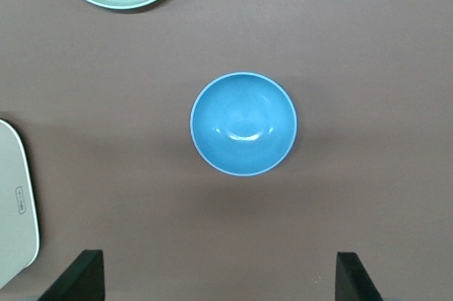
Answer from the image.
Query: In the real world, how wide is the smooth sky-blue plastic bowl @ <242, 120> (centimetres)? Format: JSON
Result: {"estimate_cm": 14}
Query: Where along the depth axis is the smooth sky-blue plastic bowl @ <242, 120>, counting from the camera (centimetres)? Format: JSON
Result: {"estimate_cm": 54}
